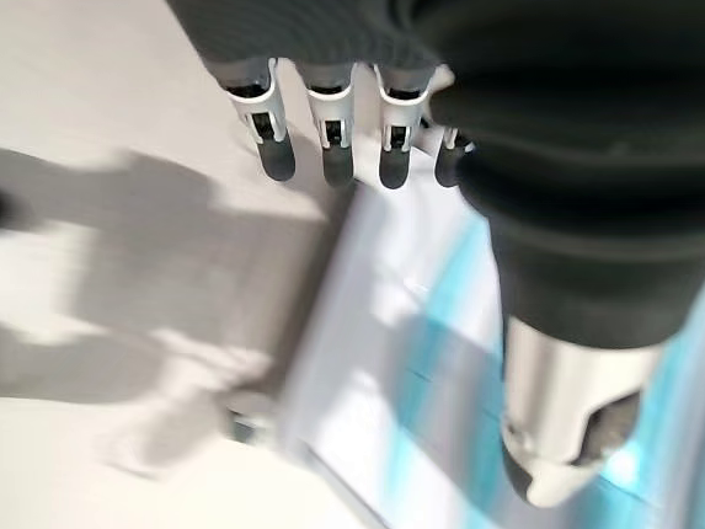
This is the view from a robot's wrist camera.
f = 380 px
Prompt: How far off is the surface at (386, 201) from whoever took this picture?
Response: ~27.3 inches

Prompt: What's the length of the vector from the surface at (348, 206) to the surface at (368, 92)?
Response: ~9.9 inches

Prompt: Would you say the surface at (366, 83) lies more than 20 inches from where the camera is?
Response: yes

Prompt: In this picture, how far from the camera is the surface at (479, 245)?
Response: ~19.9 inches

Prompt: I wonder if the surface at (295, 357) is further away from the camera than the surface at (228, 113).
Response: yes

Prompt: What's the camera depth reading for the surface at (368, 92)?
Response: ~34.2 inches

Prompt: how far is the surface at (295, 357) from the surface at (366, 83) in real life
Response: ~25.2 inches

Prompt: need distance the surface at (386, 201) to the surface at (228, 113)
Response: ~12.9 inches

